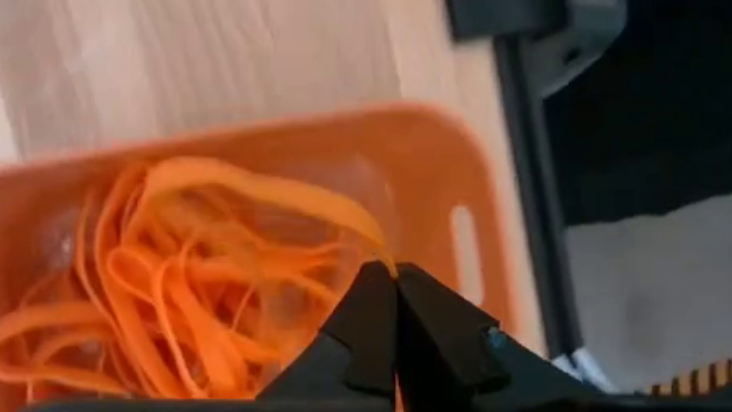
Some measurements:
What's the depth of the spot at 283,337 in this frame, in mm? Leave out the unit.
169
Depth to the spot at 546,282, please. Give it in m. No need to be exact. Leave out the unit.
0.24
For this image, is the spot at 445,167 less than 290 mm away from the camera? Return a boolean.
True
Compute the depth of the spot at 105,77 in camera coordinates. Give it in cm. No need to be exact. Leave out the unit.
17
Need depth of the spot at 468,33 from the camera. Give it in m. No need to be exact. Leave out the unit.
0.21
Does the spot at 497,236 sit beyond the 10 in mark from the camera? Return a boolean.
False
